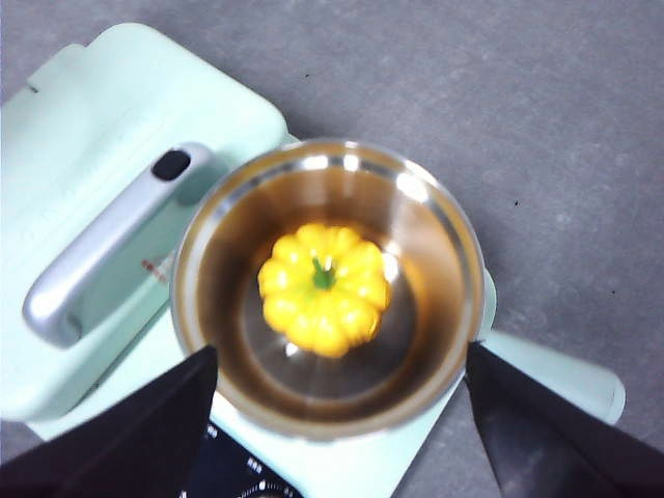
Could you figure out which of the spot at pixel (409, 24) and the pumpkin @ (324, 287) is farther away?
spot at pixel (409, 24)
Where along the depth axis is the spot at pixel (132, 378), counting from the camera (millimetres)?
294
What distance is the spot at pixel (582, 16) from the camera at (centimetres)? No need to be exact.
47
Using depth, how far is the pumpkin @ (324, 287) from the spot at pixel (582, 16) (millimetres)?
413
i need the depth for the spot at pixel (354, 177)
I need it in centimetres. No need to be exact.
27
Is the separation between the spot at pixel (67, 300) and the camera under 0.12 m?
no
